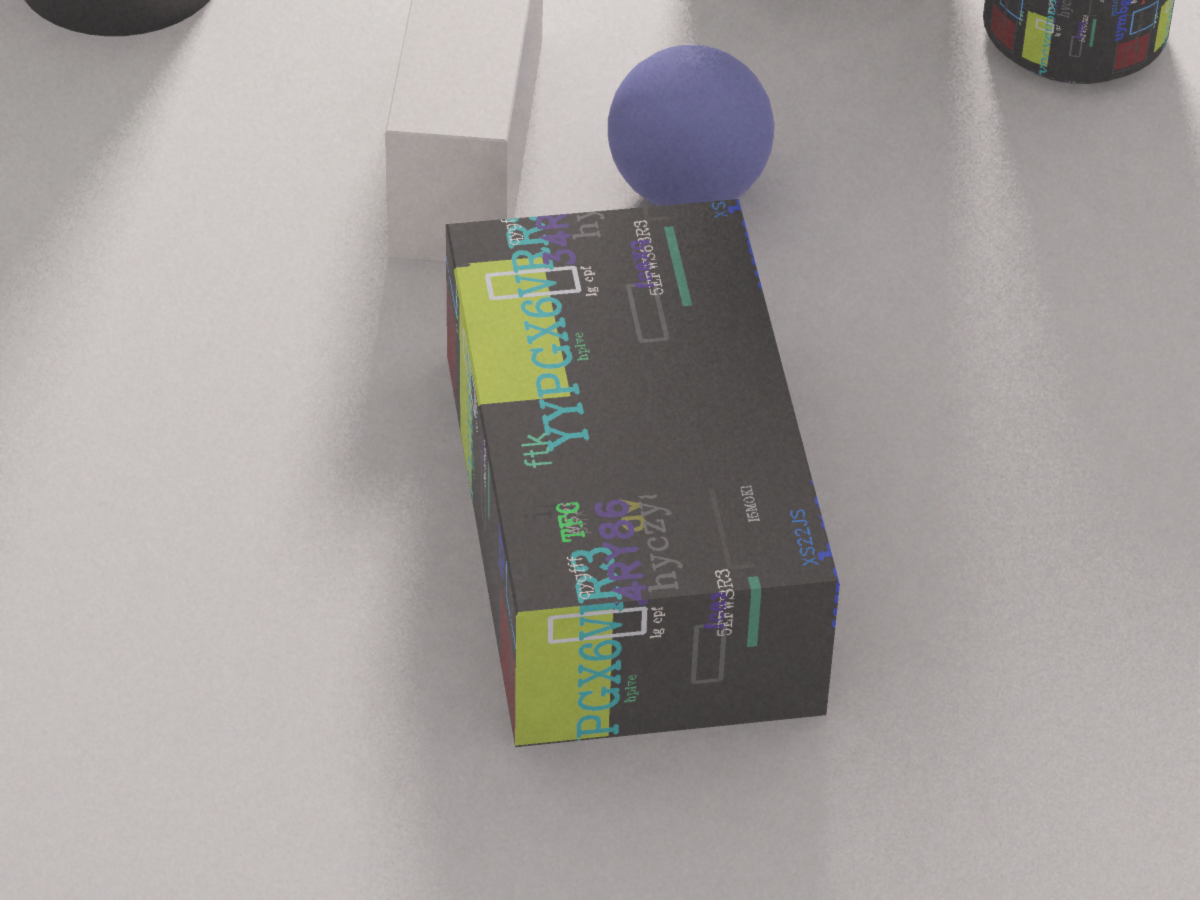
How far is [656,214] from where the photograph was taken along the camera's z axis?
1177 millimetres

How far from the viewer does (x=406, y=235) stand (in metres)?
1.240

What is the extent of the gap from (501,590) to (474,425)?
64 millimetres

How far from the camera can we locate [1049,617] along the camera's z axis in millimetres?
1143

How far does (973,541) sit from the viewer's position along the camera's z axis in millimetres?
1164

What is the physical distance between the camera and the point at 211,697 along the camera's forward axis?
3.651ft

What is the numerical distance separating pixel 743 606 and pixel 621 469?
0.197 ft

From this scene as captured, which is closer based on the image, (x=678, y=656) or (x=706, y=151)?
(x=678, y=656)

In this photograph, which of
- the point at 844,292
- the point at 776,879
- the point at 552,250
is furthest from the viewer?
the point at 844,292

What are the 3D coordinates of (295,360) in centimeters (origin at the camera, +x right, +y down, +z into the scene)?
(-10.0, -2.9, 121.4)

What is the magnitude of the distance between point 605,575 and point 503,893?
0.315 feet

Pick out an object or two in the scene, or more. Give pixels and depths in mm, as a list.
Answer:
- block [458,118]: 1213 mm
- box [636,474]: 1097 mm

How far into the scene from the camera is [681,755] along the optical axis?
1101 millimetres

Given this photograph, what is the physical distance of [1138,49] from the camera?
4.289 ft

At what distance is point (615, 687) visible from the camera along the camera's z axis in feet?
3.569

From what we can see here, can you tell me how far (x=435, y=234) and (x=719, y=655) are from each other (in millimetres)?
222

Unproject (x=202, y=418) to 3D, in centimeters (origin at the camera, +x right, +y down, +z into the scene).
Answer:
(-12.8, -1.0, 119.4)

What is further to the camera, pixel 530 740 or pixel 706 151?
pixel 706 151
